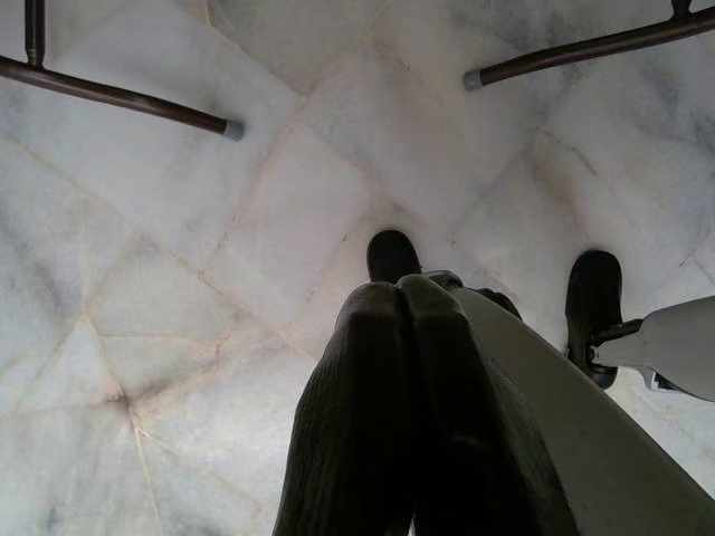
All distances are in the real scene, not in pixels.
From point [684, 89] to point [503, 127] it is 249 millimetres.
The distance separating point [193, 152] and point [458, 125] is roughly 359 millimetres.
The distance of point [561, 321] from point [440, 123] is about 319 millimetres.
